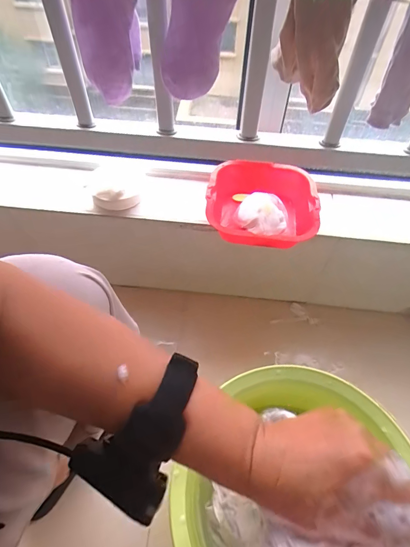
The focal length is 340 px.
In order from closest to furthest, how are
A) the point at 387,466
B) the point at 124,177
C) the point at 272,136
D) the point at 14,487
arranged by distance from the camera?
1. the point at 387,466
2. the point at 14,487
3. the point at 272,136
4. the point at 124,177

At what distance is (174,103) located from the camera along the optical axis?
1.589ft

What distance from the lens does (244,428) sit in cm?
23.2

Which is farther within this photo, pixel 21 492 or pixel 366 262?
pixel 366 262

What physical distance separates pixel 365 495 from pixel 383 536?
0.081 feet

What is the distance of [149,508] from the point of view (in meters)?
0.232

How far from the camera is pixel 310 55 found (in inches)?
15.19

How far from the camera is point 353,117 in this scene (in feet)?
1.887

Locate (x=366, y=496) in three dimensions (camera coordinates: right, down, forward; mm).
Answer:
(92, 127, 195)

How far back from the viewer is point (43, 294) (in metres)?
0.222

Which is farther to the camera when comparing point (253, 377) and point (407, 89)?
point (253, 377)

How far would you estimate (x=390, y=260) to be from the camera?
25.02 inches

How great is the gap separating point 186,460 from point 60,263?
7.66 inches

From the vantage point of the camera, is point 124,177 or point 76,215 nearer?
point 76,215

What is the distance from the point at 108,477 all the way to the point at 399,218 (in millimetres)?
685

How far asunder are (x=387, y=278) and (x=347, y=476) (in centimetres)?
56.7

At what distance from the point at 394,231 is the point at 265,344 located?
355mm

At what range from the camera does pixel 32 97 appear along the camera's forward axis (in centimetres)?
62.0

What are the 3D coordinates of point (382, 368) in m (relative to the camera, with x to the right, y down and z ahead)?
(0.390, 0.208, 0.746)

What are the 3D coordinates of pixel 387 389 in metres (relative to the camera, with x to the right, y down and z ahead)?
(0.397, 0.252, 0.738)

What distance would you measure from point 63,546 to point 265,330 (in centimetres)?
50.3

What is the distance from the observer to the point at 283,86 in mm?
496

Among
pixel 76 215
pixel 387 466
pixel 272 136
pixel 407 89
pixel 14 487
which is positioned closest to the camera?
pixel 387 466
